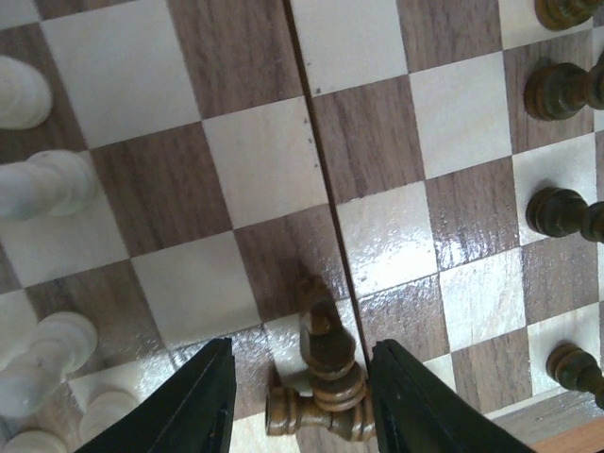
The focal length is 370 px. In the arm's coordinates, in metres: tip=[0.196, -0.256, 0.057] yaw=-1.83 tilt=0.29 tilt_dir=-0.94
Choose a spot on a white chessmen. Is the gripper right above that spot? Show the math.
White chessmen: pixel (55, 183)
Spot straight below the gripper: (299, 347)
Error right in the image ≈ -0.055 m
Error up in the image ≈ 0.047 m
Image right, in the arm's axes = (cos(yaw), sin(yaw)) = (cos(-1.83), sin(-1.83)) = (-0.256, -0.967)
Image up, in the arm's axes = (-sin(yaw), cos(yaw)) = (0.967, -0.256)
Move = error right × image right + error up × image up = -0.055 × (-0.256, -0.967) + 0.047 × (0.967, -0.256) = (0.060, 0.041) m
Goal = tip + move = (0.196, -0.256) + (0.060, 0.041) = (0.256, -0.215) m
Length of the move = √(0.060² + 0.041²) = 0.073 m
Lined up (within 0.02 m)? 0.073 ≥ 0.02, so no
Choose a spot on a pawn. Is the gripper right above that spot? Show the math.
Pawn: pixel (573, 368)
Spot straight below the gripper: (299, 347)
Error right in the image ≈ 0.097 m
Error up in the image ≈ -0.021 m
Image right, in the arm's axes = (cos(yaw), sin(yaw)) = (cos(-1.83), sin(-1.83)) = (-0.256, -0.967)
Image up, in the arm's axes = (-sin(yaw), cos(yaw)) = (0.967, -0.256)
Move = error right × image right + error up × image up = 0.097 × (-0.256, -0.967) + (-0.021) × (0.967, -0.256) = (-0.045, -0.088) m
Goal = tip + move = (0.196, -0.256) + (-0.045, -0.088) = (0.151, -0.344) m
Length of the move = √((-0.045)² + (-0.088)²) = 0.099 m
Lined up (within 0.02 m)? 0.099 ≥ 0.02, so no
